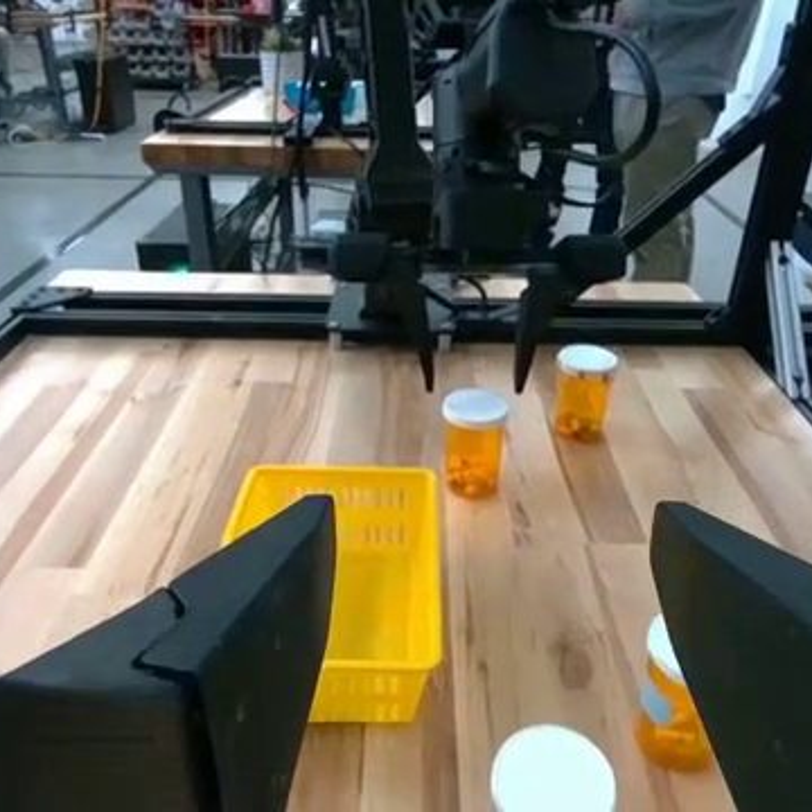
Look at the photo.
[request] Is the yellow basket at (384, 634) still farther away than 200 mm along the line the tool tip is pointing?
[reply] yes
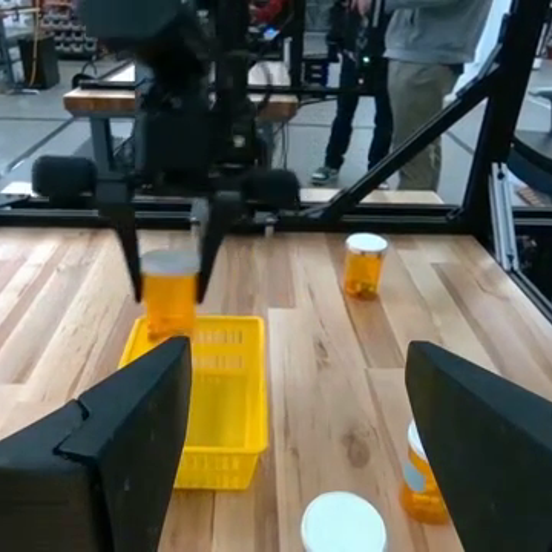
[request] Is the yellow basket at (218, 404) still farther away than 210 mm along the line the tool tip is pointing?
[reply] yes
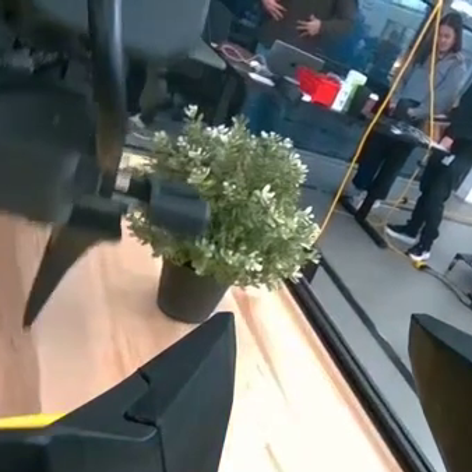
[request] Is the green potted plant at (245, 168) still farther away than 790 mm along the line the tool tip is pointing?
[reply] no
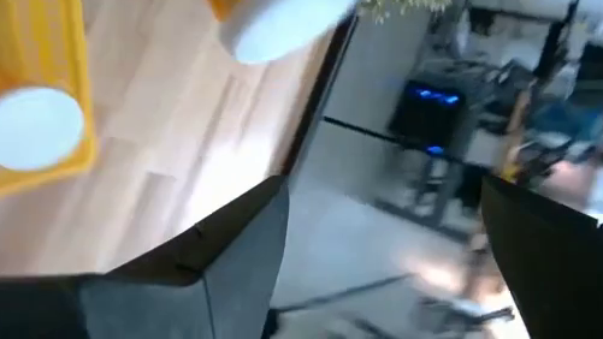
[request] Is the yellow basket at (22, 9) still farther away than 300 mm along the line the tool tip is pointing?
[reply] no
